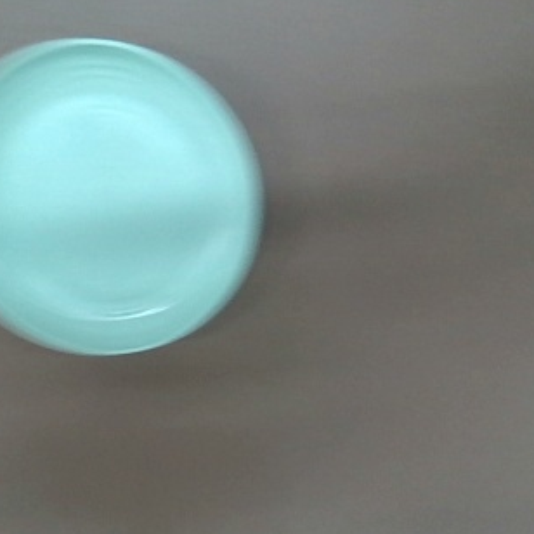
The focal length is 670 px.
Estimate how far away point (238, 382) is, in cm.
50.3
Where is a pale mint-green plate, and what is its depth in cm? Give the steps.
Pixel: (96, 172)
Opposite edges: (95, 40), (95, 352)
Size in the image = 352 - 40 = 312 px
Actual size ~ 19.6 cm
Depth = focal length * actual size / size in the image = 670 * 19.6 / 312 = 42.1 cm
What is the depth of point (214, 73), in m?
0.42
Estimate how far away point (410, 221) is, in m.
0.46
